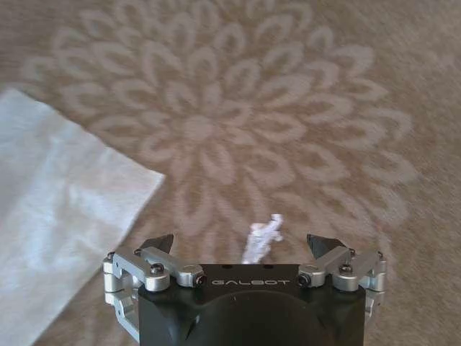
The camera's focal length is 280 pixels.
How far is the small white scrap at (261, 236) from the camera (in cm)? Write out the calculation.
Actual span ≈ 5.1 cm
Endpoints: (243, 254), (282, 217)
Span in the image = √((282 − 243)² + (254 − 217)²) = 54 px
Depth = focal length × actual span / span in the image = 280 × 5.1 / 54 = 26.4 cm
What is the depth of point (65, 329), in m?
0.23
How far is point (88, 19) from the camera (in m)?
0.35
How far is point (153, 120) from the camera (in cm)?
30.8
